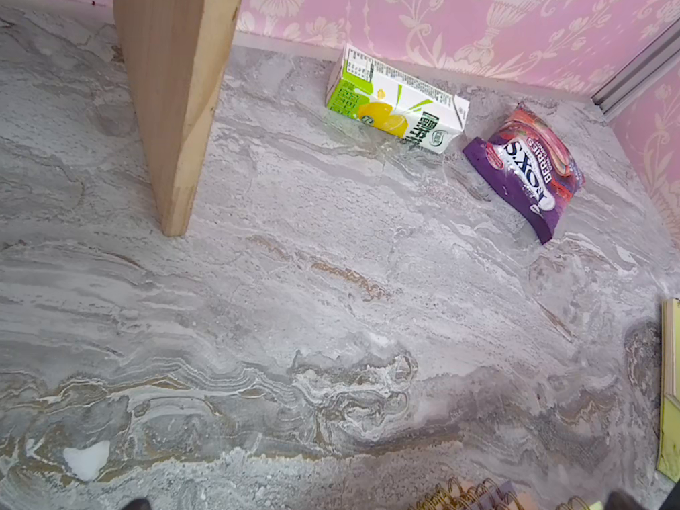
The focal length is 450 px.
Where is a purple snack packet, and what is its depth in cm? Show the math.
Location: (522, 161)
Opposite edges: (496, 130), (565, 207)
Span in the image = √((565 − 496)² + (207 − 130)²) = 103 px
Physical span ≈ 11.4 cm
Distance from the camera = focal length × physical span ÷ span in the image = 450 × 11.4 ÷ 103 = 49.8 cm
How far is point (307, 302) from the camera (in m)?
0.342
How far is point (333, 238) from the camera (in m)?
0.378
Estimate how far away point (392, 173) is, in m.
0.444
